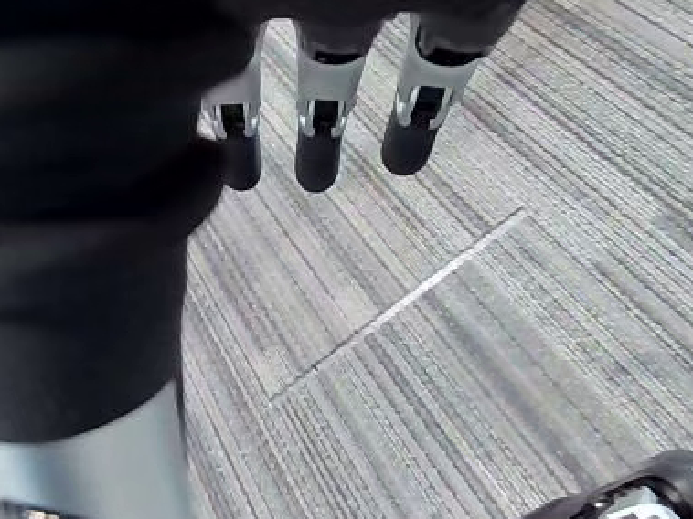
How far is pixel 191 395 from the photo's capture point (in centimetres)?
65.4

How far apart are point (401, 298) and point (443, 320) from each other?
0.05 m

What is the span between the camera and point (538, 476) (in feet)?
1.61

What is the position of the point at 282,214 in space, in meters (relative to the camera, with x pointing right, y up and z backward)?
(-0.080, 0.057, -0.687)

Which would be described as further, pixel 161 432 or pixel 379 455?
pixel 379 455

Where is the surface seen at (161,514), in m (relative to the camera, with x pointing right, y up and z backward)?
(-0.026, -0.035, -0.074)

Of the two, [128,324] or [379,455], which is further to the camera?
[379,455]

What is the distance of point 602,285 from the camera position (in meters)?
0.53

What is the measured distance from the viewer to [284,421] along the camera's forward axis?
595 mm

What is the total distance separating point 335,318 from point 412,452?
160 mm

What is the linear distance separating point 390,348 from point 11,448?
0.53 meters

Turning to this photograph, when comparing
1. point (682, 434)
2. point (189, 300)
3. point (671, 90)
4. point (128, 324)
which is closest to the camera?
point (128, 324)

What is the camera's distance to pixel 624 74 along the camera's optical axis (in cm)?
59.4

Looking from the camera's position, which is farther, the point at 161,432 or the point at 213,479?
the point at 213,479

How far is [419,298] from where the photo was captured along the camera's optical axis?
0.58m

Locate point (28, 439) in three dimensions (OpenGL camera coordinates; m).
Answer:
(-0.036, -0.021, -0.059)

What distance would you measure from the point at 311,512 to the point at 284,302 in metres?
0.23

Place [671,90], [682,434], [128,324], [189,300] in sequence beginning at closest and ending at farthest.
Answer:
[128,324]
[682,434]
[671,90]
[189,300]

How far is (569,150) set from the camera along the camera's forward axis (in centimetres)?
58.3

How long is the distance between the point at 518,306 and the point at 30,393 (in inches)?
20.82

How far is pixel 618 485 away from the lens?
1.498 ft

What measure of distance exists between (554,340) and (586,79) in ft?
0.93

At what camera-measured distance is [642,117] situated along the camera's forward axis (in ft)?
1.88
